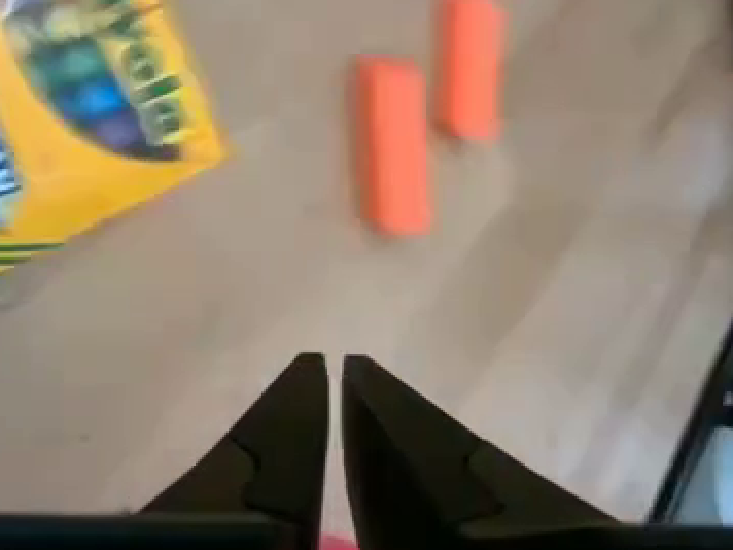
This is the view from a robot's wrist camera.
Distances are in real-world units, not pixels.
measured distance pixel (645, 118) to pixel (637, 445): 18.5 centimetres
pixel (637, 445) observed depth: 40.0 centimetres
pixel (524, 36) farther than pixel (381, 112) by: 7.9 centimetres
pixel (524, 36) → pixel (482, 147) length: 6.1 centimetres
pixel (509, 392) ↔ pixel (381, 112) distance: 14.0 centimetres
